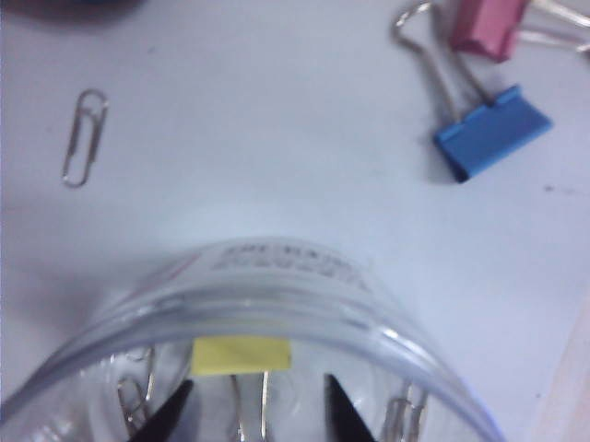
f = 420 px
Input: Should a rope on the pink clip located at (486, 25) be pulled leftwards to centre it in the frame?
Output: yes
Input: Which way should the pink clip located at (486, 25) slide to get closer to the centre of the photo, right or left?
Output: left
